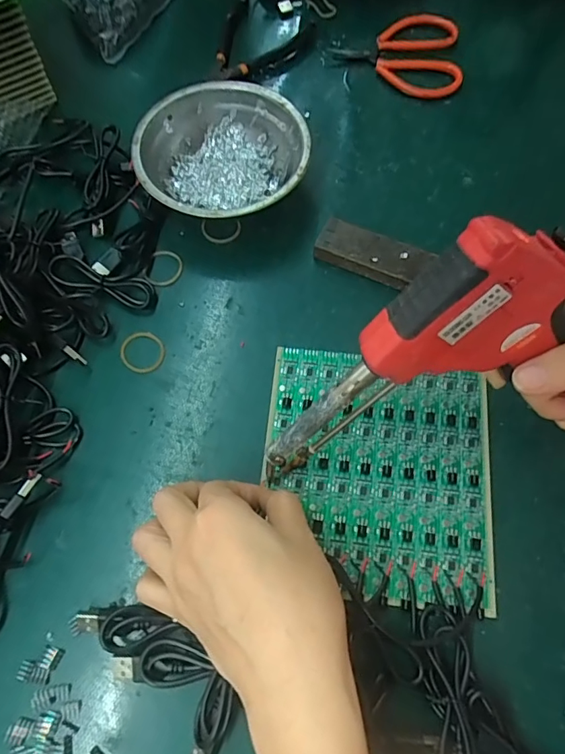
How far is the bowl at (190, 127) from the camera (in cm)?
36.4
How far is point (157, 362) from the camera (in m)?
0.33
